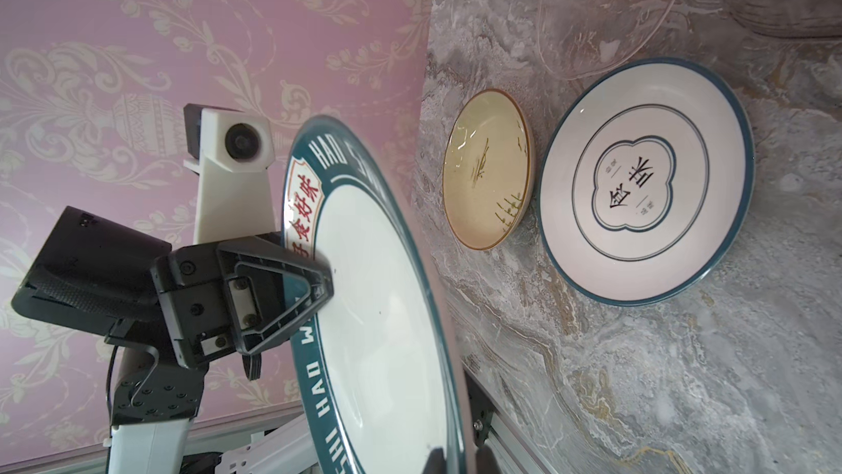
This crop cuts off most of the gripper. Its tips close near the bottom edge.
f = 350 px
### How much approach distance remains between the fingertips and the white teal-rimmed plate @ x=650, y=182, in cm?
21 centimetres

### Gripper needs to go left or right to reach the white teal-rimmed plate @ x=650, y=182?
right

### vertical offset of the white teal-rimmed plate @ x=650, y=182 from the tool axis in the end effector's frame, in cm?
up by 2 centimetres

